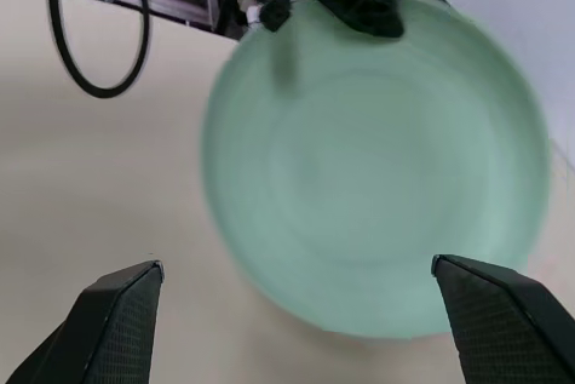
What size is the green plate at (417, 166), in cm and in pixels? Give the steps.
Physical span: about 18.5 cm
Edge pixels: (202, 166), (548, 166)
Span in the image = 548 - 202 = 346 px
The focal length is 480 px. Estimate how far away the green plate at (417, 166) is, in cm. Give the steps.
Depth = focal length * physical span / span in the image = 480 * 18.5 / 346 = 25.7 cm
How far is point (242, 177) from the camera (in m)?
0.27
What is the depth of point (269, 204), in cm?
27.3
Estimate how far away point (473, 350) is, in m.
0.09
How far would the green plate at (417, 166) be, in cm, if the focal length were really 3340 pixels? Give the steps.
Depth = focal length * physical span / span in the image = 3340 * 18.5 / 346 = 178.6 cm
